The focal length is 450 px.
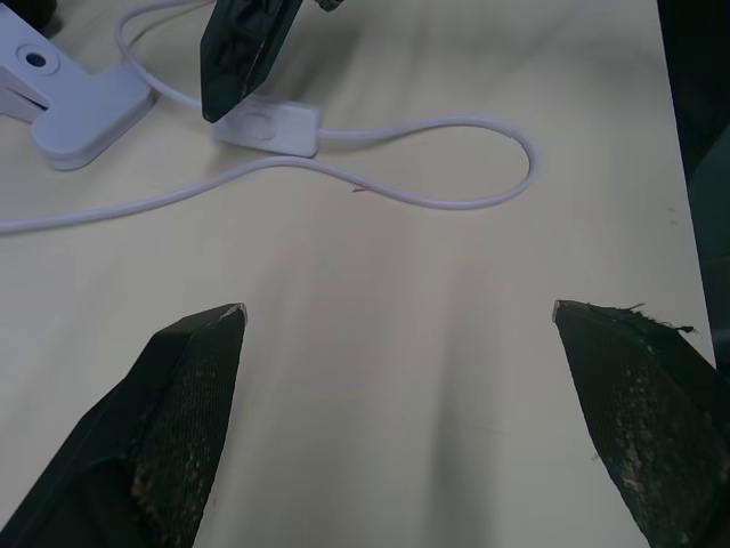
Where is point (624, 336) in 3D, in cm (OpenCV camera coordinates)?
(4.5, 1.0, 7.7)

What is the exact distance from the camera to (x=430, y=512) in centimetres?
14.3

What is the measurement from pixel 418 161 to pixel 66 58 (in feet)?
0.622

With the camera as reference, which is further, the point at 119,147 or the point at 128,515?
the point at 119,147

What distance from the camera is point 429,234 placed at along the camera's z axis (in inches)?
8.13

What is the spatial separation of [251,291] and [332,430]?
0.067 metres

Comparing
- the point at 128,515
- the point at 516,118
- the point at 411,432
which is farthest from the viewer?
the point at 516,118

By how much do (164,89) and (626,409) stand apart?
262 millimetres

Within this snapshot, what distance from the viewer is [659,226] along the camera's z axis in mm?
211

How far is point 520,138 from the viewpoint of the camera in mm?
242

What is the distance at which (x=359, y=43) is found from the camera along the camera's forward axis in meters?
0.291

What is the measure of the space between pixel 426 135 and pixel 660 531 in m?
0.210

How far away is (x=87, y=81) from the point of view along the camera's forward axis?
0.763 feet

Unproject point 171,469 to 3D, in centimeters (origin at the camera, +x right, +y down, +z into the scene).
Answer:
(-2.8, 2.8, 6.5)

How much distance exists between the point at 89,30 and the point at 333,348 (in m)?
0.277

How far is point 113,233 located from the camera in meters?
0.203

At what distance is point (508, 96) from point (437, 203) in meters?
0.101

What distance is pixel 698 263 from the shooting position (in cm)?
19.9

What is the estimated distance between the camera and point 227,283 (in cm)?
18.9

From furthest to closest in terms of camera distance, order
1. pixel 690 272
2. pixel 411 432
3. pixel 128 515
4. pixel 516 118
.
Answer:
pixel 516 118, pixel 690 272, pixel 411 432, pixel 128 515

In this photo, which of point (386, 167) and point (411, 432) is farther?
point (386, 167)

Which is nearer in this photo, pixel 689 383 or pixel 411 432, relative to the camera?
pixel 689 383

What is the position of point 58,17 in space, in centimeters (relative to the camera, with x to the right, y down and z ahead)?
(-20.3, -17.1, 29.5)
